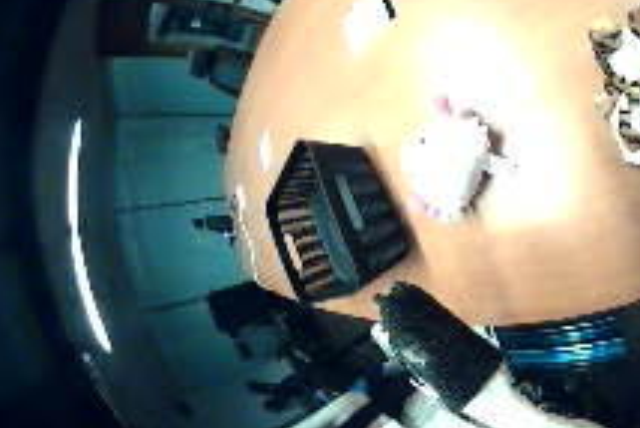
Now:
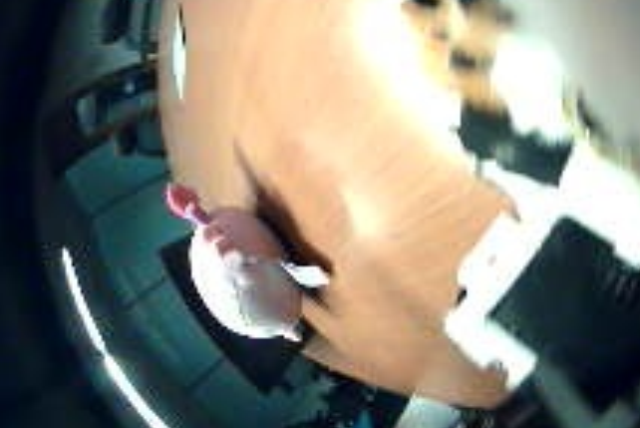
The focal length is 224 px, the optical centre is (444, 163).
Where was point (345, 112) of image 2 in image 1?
[568, 98]
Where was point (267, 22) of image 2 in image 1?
[533, 51]
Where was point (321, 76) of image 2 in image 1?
[561, 83]
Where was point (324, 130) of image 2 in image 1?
[554, 101]
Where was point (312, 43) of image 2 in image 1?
[560, 71]
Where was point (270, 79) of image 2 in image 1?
[527, 74]
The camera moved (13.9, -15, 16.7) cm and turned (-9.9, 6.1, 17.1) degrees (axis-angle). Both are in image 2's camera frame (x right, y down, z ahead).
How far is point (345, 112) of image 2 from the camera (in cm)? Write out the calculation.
Same point in image 1: (568, 98)
Lens distortion: too large to triangulate
Estimated depth ≈ 9.3 cm
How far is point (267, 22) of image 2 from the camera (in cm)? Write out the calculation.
Same point in image 1: (533, 51)
Lens distortion: too large to triangulate
Estimated depth ≈ 9.3 cm
